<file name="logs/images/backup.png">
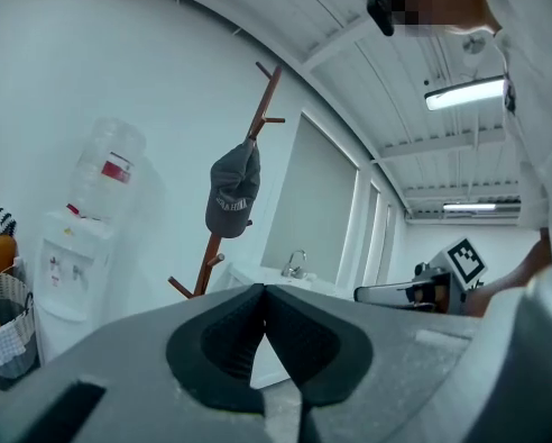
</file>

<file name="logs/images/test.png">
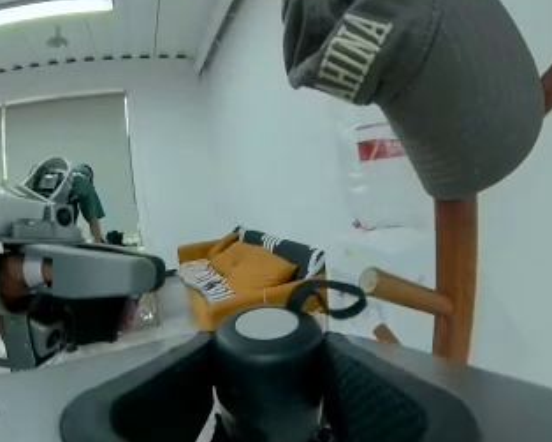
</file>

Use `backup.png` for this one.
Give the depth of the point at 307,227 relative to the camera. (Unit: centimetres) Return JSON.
{"value_cm": 190}
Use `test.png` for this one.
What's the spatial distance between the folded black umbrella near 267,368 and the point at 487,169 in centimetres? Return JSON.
{"value_cm": 15}
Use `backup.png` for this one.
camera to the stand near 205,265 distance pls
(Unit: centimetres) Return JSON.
{"value_cm": 45}
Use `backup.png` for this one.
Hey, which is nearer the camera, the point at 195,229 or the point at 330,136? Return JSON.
{"value": "point at 195,229"}
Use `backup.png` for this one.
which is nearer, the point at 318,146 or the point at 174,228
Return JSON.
{"value": "point at 174,228"}
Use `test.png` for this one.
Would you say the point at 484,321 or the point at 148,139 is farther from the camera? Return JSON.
{"value": "point at 148,139"}
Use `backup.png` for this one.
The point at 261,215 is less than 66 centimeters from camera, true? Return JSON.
{"value": false}
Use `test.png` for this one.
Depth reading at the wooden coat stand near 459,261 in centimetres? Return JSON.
{"value_cm": 17}
